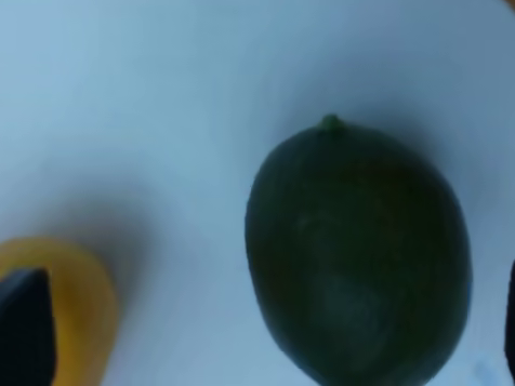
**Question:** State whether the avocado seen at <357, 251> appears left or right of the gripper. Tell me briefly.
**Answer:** Right!

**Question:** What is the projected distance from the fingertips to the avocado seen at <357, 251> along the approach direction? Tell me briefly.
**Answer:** Roughly 27mm ahead of the tips.

